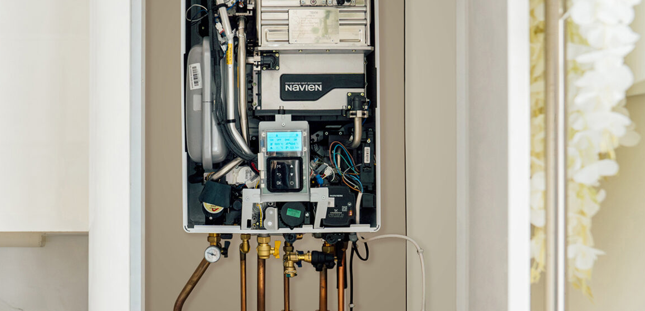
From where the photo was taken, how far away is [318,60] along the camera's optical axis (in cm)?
132

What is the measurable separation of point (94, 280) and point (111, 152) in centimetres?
20

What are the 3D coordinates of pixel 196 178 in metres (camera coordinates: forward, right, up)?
(1.35, -0.29, -0.05)

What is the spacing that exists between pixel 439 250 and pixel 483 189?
0.85 metres

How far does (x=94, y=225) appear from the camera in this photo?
88 centimetres

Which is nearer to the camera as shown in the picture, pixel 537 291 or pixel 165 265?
pixel 537 291

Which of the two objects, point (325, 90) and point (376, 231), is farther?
point (376, 231)

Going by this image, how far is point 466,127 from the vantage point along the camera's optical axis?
0.91 meters

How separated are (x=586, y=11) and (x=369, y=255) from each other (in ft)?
3.78

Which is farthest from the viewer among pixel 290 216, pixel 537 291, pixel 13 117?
pixel 290 216

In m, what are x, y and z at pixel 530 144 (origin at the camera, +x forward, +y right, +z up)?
(0.75, 0.25, 0.01)

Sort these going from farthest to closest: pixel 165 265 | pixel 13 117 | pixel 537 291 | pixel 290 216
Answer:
pixel 165 265 > pixel 290 216 > pixel 13 117 > pixel 537 291

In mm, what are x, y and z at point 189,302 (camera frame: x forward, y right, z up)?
(1661, -380, -419)

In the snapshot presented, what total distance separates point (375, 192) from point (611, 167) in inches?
28.7

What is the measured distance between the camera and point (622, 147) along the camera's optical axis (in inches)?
30.1

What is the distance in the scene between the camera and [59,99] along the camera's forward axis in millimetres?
1142

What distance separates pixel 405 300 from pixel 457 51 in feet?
3.15

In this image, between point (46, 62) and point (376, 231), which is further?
point (376, 231)

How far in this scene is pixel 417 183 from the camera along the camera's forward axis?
1.69 m

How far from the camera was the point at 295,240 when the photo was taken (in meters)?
1.49

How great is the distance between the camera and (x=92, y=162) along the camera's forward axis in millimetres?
879

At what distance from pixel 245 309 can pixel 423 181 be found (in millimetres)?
600

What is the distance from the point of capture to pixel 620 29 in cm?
66
